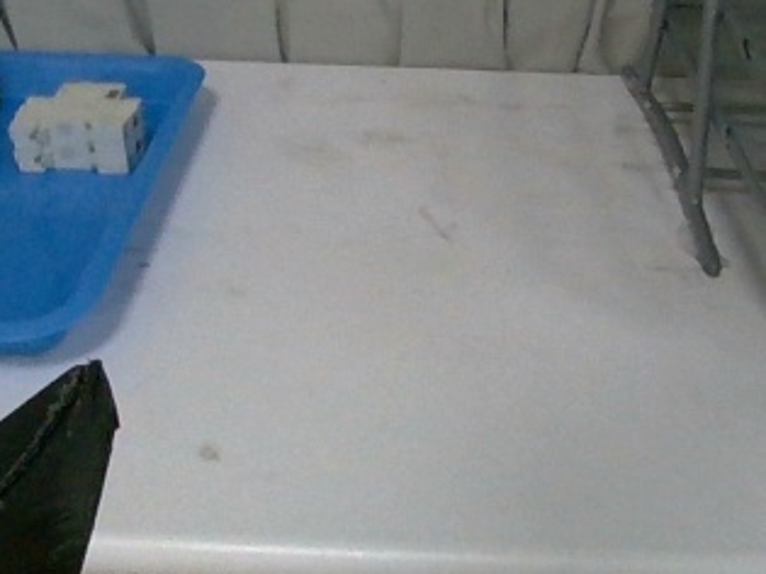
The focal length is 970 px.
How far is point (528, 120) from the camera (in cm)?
73.2
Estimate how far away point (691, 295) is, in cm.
54.6
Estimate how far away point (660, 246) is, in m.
0.59
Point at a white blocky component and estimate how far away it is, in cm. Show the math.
Position in the image: (79, 130)
Edges: (10, 128), (144, 128)
Size in pixels = 144 - 10 = 134 px
Real size ~ 8.4 cm
Depth = focal length * real size / size in pixels = 970 * 8.4 / 134 = 60.8 cm
